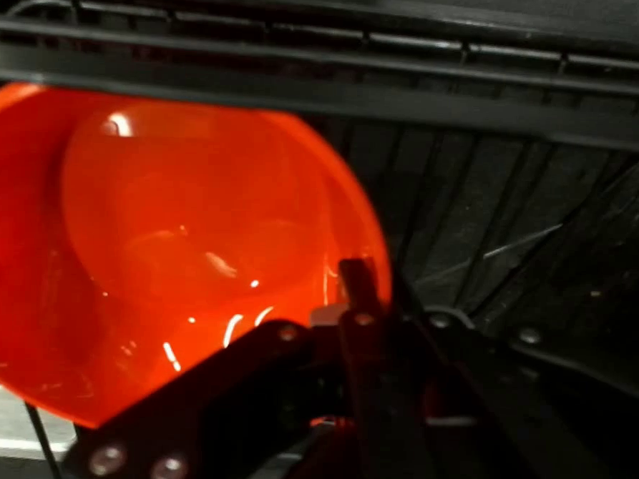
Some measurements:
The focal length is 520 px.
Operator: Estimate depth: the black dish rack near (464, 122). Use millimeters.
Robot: Roughly 83 millimeters.
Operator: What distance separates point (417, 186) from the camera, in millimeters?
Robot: Roughly 204 millimeters.
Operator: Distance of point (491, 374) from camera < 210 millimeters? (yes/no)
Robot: Yes.
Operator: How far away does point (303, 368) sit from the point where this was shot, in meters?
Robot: Roughly 0.116 meters.
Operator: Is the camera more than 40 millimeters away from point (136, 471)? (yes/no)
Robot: Yes.
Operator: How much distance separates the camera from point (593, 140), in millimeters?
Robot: Roughly 87 millimeters.
